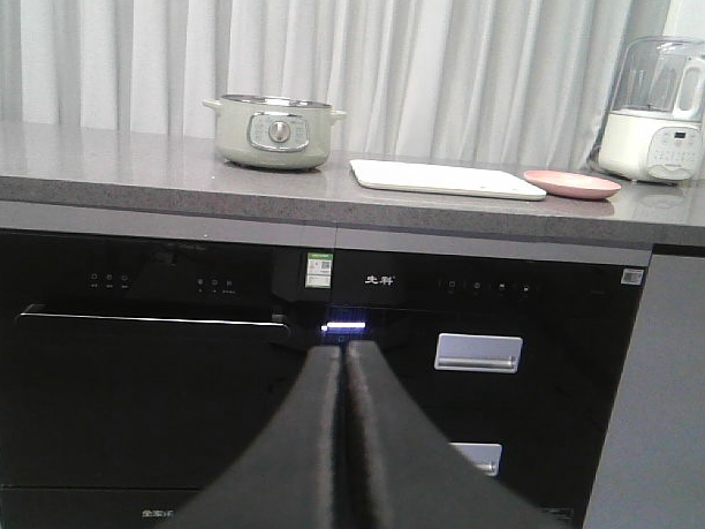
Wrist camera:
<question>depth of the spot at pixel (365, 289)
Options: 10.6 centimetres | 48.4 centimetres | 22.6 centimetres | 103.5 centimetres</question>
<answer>103.5 centimetres</answer>
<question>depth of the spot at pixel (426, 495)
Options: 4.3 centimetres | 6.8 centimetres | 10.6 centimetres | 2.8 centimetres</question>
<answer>6.8 centimetres</answer>
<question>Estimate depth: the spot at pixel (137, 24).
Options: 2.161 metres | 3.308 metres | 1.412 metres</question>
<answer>1.412 metres</answer>
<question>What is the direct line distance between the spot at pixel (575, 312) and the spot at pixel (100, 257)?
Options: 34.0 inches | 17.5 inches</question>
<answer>34.0 inches</answer>
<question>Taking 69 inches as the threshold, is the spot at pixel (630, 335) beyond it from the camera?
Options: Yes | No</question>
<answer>No</answer>
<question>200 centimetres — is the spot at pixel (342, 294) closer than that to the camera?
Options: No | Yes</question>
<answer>Yes</answer>
